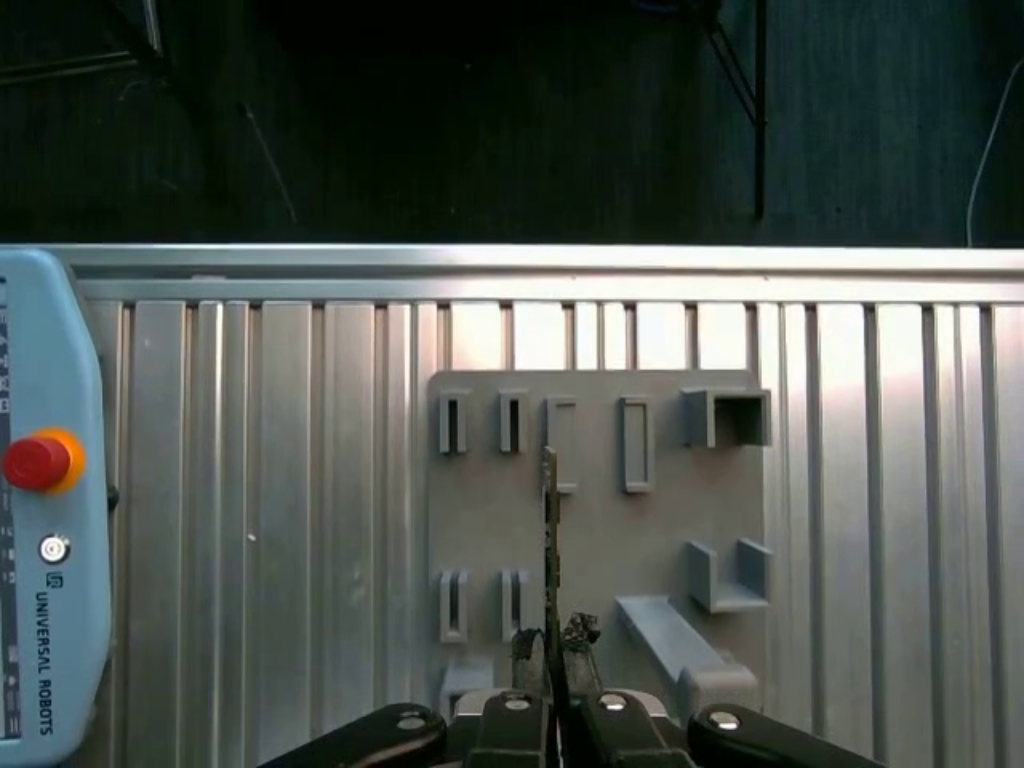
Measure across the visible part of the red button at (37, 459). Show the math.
Actual size ≈ 2.8 cm
Endpoints: (37, 437), (37, 490)
Size in pixels = 490 - 437 = 53 px
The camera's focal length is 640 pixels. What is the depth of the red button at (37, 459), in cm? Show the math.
Distance = focal length × actual size / size in pixels = 640 × 2.8 / 53 = 33.8 cm
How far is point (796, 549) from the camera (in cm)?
40.4
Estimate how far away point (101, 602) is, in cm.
35.7
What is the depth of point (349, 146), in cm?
125.3
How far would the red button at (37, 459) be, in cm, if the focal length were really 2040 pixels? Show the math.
Distance = focal length × actual size / size in pixels = 2040 × 2.8 / 53 = 107.8 cm
